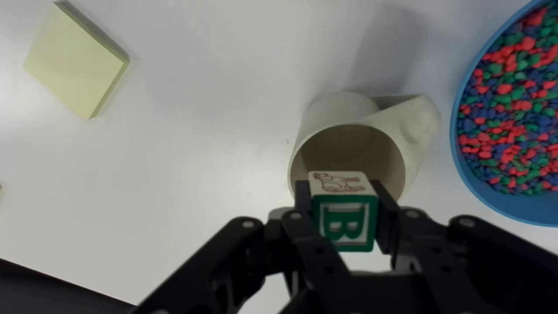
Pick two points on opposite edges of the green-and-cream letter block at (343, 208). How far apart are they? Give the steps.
Real size ~ 4.2 cm
Opposite edges: (343, 171), (343, 251)
Size in pixels = 251 - 171 = 80 px
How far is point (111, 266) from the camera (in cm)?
41.8
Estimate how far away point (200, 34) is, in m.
0.284
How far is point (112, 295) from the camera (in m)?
0.440
